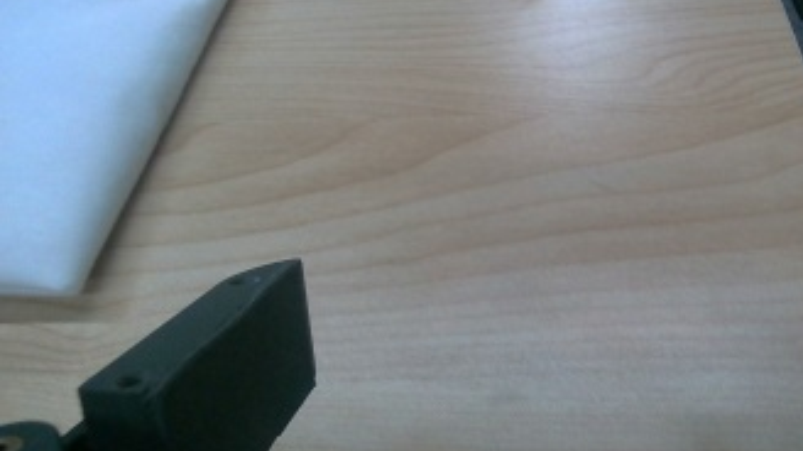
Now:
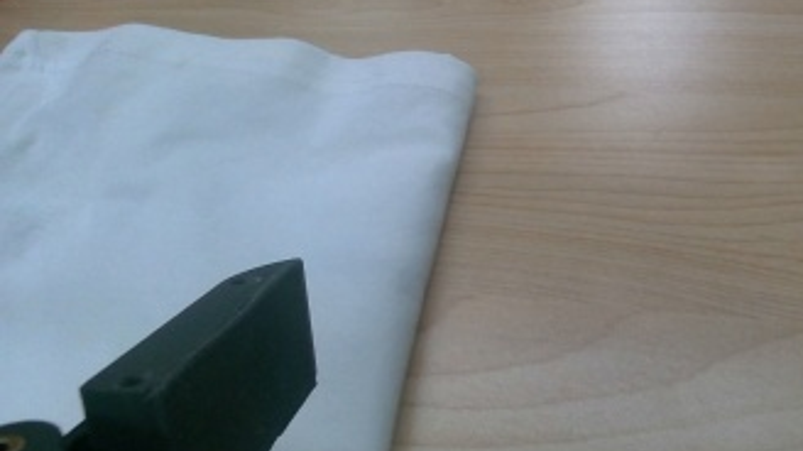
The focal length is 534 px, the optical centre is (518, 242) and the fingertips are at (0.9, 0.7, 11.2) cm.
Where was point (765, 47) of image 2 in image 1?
out of view
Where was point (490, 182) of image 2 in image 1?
[253, 31]
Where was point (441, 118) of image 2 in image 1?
out of view
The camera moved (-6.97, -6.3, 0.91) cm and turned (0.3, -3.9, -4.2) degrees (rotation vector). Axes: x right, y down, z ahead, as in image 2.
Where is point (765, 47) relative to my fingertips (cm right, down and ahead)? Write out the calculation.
Same point in image 1: out of view, so can't triangulate
Estimated depth: about 22.6 cm
Right of the camera = (x - centre x) * depth / focal length = (765 - 518) * 22.6 / 534 = 10.5 cm
Down from the camera = (y - centre y) * depth / focal length = (47 - 242) * 22.6 / 534 = -8.3 cm
Offset = (right, down, depth) - fingertips = (10.5, -8.3, 22.6) - (0.9, 0.7, 11.2) = (9.6, -9.0, 11.4) cm
Would the fingertips close on that exact spot? no
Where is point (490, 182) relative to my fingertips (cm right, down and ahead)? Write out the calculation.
Same point in image 1: (253, 31)
Lens distortion: small
With the camera's turn undone = (253, 31) rotated by (-0.3, 3.9, 4.2) degrees = (313, 23)
Shift in x = 313 - 490 = -177 px
Pixels from centre = 313 - 518 = -205 px
Depth = (focal length * move right - pixels from centre * move ahead) / shift = (534 * (-6.97) - (-205) * 0.91) / (-177) = (-3721.98 - (-186.55)) / (-177) = -3535.43 / (-177) = 20.0 cm
Right of the camera = (x - centre x) * depth / focal length = (490 - 518) * 20.0 / 534 = -1.0 cm
Down from the camera = (y - centre y) * depth / focal length = (182 - 242) * 20.0 / 534 = -2.2 cm
Offset = (right, down, depth) - fingertips = (-1.0, -2.2, 20.0) - (0.9, 0.7, 11.2) = (-1.9, -2.9, 8.8) cm
Would the fingertips close on that exact spot? no
